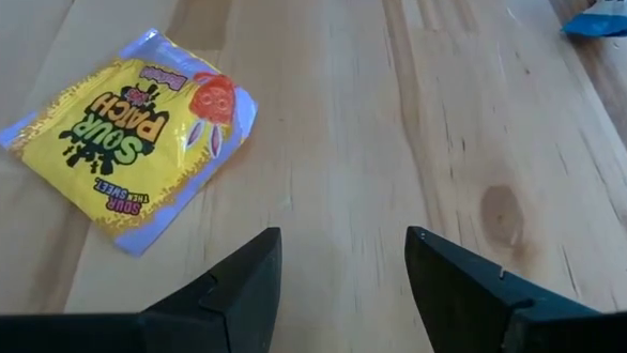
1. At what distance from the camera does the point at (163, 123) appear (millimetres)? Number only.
128
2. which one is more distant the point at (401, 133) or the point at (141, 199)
point at (401, 133)
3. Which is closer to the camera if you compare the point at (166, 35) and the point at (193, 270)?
point at (193, 270)
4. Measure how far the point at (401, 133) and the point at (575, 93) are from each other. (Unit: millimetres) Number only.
92
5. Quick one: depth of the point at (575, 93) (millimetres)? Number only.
166
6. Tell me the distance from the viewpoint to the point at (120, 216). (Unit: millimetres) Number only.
120
